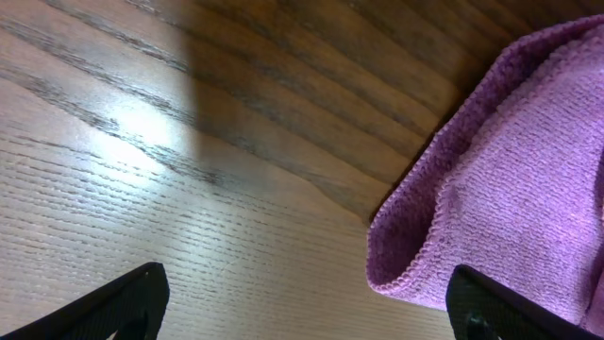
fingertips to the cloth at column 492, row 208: 85 millimeters
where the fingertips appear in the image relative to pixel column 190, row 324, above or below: above
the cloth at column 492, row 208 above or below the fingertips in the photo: above
